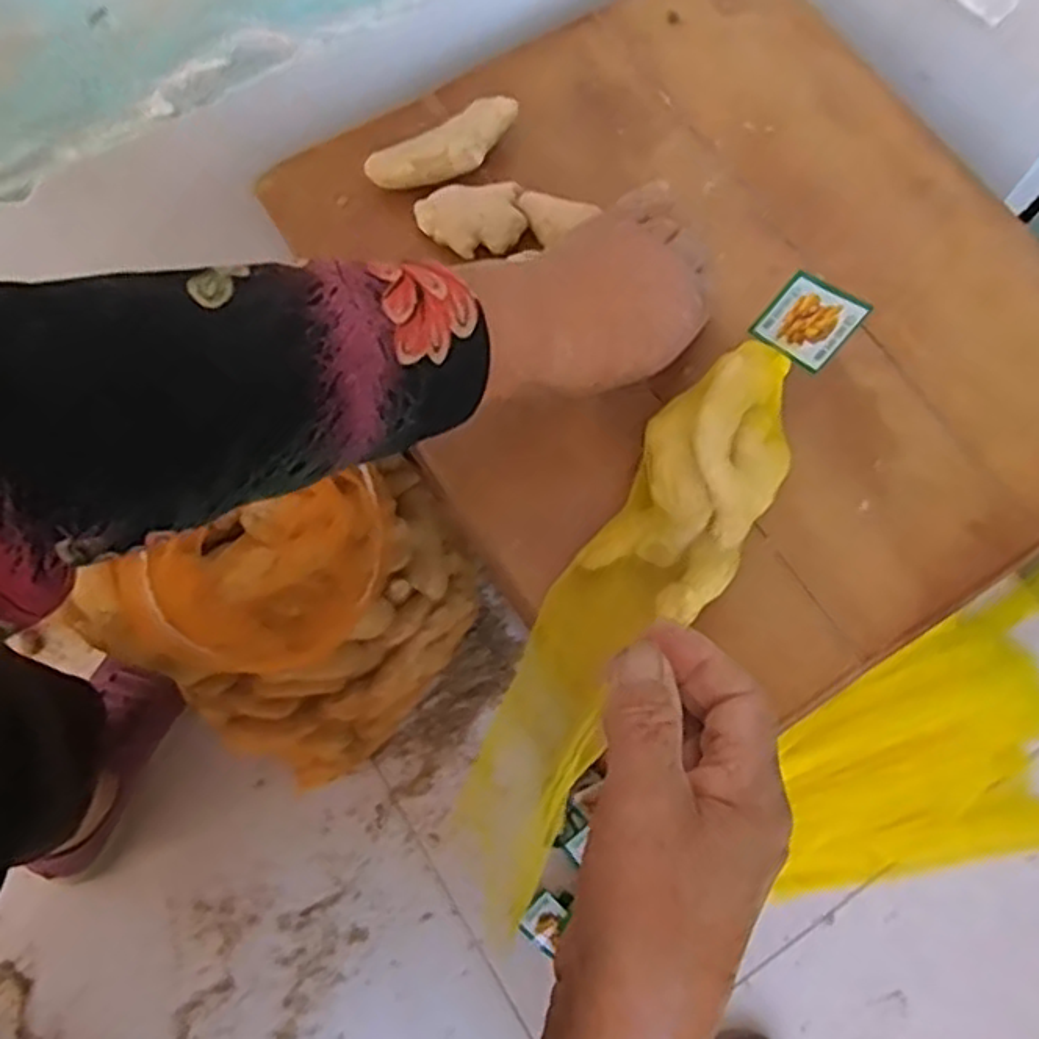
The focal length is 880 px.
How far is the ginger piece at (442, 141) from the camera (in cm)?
48.3
